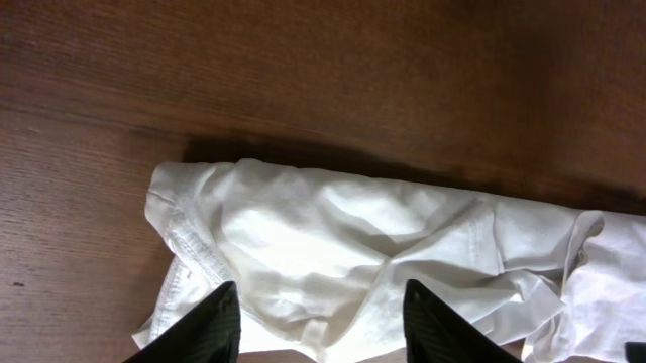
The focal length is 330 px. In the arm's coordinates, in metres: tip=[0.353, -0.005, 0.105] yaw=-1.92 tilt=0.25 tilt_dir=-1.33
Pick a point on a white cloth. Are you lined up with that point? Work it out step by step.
White cloth: at (319, 236)
Spot straight below the gripper: (289, 195)
Error right in the image ≈ 0.016 m
Error up in the image ≈ -0.025 m
Image right, in the arm's axes = (cos(yaw), sin(yaw)) = (cos(-1.92), sin(-1.92)) = (-0.342, -0.940)
Image up, in the arm's axes = (-sin(yaw), cos(yaw)) = (0.940, -0.342)
Move = error right · image right + error up · image up = 0.016 · (-0.342, -0.940) + (-0.025) · (0.940, -0.342) = (-0.029, -0.006) m
New position = tip + move = (0.353, -0.005) + (-0.029, -0.006) = (0.324, -0.011) m
Length of the move = √((-0.029)² + (-0.006)²) = 0.030 m
Lined up (within 0.02 m)? 0.030 ≥ 0.02, so no
